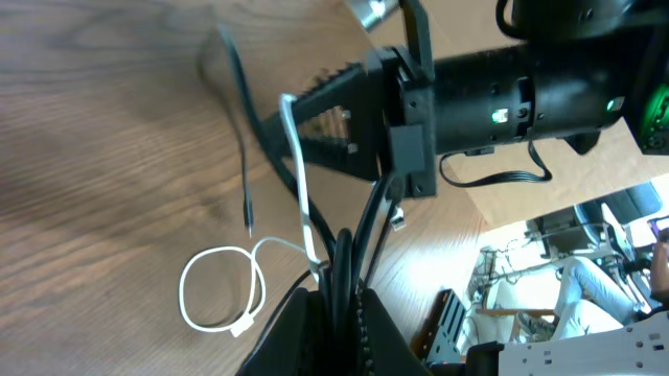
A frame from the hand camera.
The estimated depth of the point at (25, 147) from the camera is 12.7 in.
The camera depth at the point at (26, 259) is 11.5 in.
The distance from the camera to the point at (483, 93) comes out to 6.8 in.
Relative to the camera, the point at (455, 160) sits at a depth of 36.5 in.
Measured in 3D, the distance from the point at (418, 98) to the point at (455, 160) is 32.4 in.
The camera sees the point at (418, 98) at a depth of 6.2 in.
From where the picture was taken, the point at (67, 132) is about 13.8 in away.
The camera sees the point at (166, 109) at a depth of 17.1 in.
